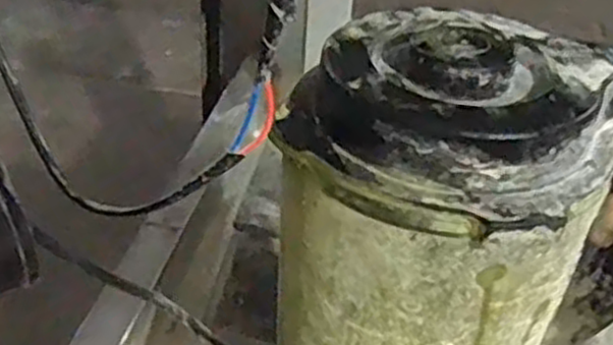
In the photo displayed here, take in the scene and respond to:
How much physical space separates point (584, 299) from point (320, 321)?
167mm

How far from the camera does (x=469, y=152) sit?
0.984 feet

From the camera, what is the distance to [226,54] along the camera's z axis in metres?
1.254

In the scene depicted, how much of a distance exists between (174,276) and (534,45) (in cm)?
61.2

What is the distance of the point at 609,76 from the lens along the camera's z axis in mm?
336

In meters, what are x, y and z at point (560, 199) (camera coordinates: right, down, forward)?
(0.099, 0.011, 0.309)

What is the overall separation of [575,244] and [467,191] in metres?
0.061

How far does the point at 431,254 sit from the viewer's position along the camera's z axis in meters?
0.314

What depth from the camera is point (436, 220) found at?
304mm

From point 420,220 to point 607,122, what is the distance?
0.116 m

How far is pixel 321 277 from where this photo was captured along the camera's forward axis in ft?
1.152

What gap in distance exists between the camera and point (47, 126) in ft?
8.839

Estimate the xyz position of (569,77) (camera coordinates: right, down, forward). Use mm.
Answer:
(112, -40, 337)

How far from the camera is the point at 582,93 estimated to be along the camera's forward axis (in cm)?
32.8

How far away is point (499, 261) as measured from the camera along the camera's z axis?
318 millimetres

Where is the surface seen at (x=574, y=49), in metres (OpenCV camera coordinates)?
(0.122, -0.056, 0.362)
